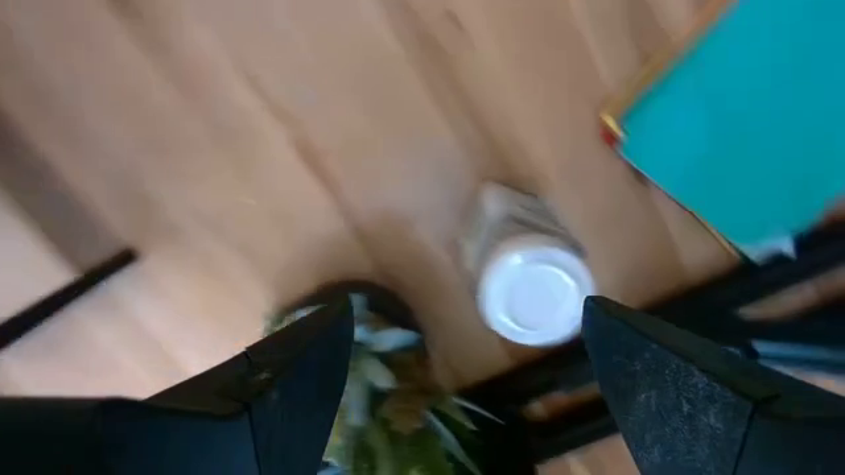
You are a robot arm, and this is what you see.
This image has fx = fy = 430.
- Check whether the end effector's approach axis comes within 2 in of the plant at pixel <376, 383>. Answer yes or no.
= No.
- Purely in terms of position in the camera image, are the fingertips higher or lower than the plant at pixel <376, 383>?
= Higher.
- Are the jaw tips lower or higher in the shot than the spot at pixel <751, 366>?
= Higher.
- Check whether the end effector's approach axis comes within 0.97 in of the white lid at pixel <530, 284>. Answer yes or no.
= No.
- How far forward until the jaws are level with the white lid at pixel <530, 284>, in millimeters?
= 57
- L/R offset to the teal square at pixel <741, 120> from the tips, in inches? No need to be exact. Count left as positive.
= -6
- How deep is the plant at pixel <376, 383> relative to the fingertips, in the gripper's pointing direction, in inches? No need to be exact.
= 3
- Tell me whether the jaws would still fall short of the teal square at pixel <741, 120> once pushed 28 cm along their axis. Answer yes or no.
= No.
